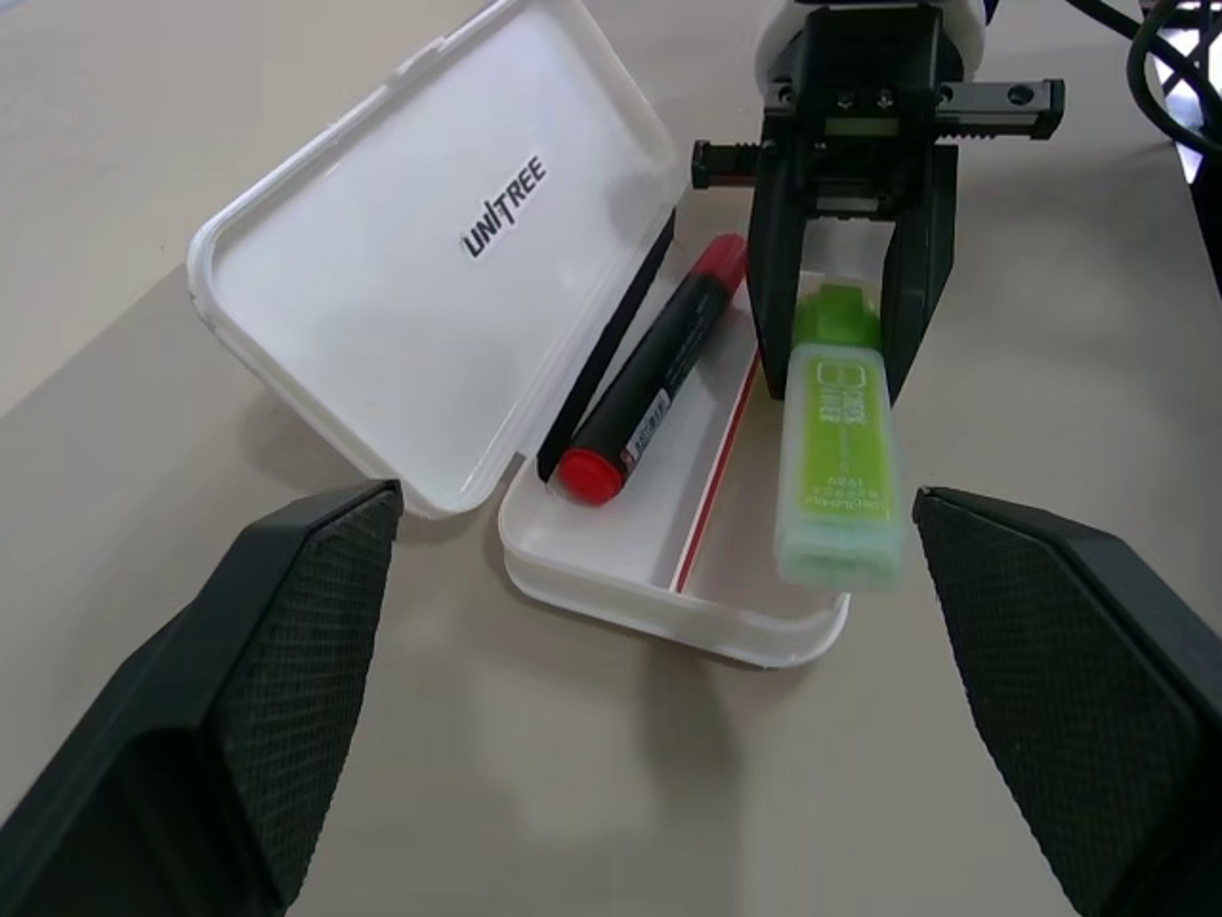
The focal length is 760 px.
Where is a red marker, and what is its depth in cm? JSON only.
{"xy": [652, 375], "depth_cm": 22.1}
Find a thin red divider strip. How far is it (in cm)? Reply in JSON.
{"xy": [715, 478], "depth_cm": 21.0}
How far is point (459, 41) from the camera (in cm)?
23.2
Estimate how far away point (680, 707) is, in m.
0.17
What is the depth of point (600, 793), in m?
0.16
